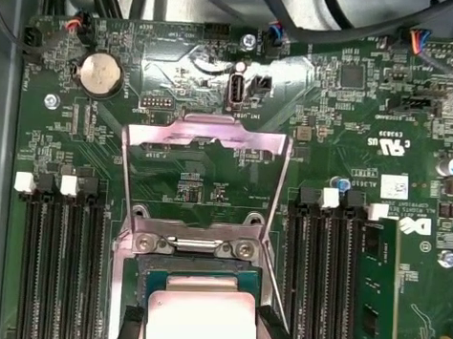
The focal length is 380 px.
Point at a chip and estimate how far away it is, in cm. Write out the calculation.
Position in the image: (352, 74)
Endpoints: (340, 77), (364, 77)
Size in the image = 364 − 340 = 24 px
Actual size ≈ 1.2 cm
Depth = focal length × actual size ÷ size in the image = 380 × 1.2 ÷ 24 = 19.0 cm
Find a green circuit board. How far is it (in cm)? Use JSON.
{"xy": [373, 118], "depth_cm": 18.3}
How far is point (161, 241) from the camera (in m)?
0.174
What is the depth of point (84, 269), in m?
0.179
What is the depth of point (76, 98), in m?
0.186
